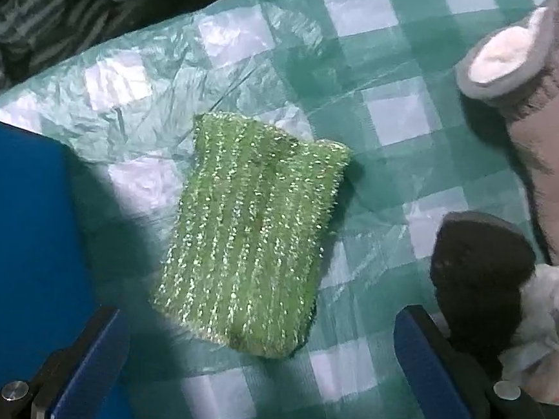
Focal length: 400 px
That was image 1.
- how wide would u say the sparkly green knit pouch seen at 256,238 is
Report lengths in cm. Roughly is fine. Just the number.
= 7
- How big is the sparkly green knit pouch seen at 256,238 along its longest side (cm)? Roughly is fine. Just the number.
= 11
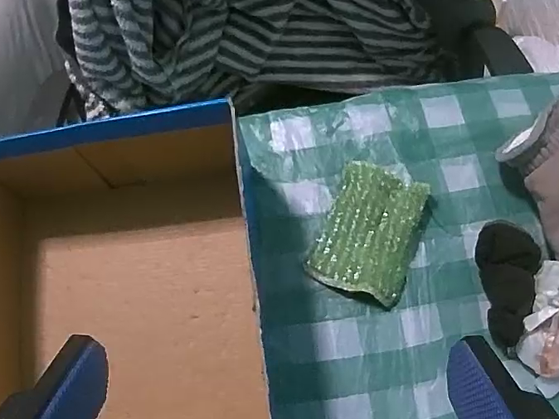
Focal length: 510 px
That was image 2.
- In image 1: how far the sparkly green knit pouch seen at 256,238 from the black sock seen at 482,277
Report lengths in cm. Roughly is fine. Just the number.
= 10
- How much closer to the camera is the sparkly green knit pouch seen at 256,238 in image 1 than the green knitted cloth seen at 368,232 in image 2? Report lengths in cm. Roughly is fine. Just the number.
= 22
